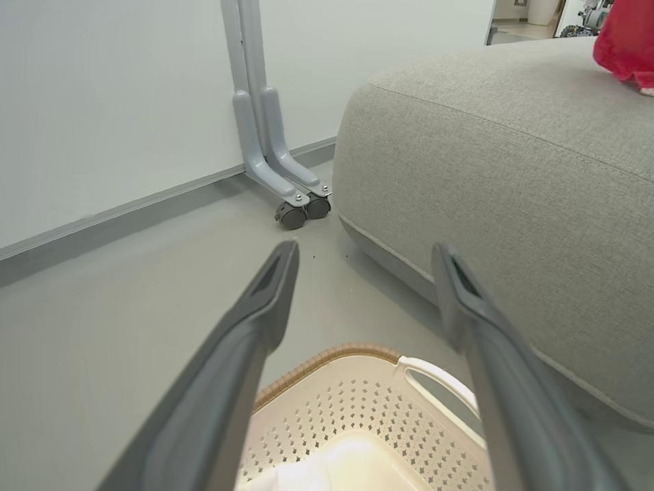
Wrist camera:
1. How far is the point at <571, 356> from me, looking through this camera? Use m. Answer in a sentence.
By my estimate, the point at <571, 356> is 0.321 meters from the camera.
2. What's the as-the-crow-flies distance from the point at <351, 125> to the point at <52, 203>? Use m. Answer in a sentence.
distance from the point at <351, 125> to the point at <52, 203> is roughly 0.506 meters
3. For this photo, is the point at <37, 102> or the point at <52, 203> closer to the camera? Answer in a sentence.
The point at <37, 102> and the point at <52, 203> differ in depth, and the closer of them is the point at <37, 102>.
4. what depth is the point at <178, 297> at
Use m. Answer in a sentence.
The camera sees the point at <178, 297> at a depth of 0.575 meters.
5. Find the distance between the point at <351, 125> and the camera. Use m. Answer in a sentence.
The point at <351, 125> has a depth from the camera of 0.467 meters.
